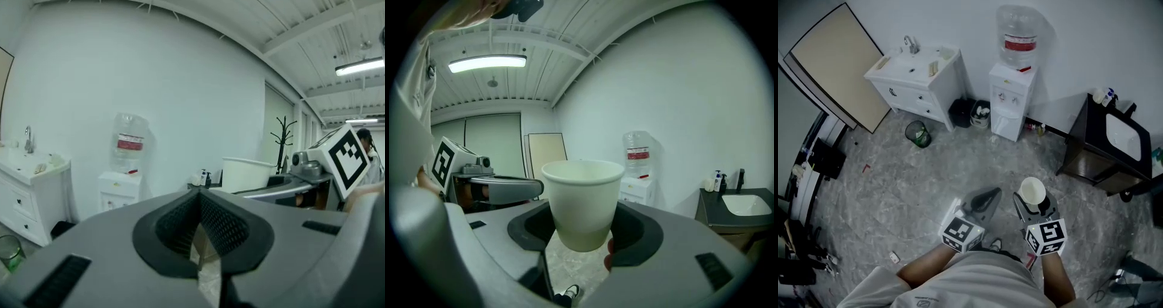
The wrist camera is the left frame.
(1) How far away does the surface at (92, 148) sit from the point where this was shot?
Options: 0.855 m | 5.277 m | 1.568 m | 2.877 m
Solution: 0.855 m
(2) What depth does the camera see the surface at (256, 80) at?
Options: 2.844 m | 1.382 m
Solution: 1.382 m
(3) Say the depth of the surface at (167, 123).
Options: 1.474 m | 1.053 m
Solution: 1.053 m
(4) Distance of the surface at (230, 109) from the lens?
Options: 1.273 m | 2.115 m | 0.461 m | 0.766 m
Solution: 1.273 m
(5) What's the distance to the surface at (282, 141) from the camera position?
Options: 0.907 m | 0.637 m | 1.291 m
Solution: 1.291 m
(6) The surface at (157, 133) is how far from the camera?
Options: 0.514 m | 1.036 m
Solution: 1.036 m
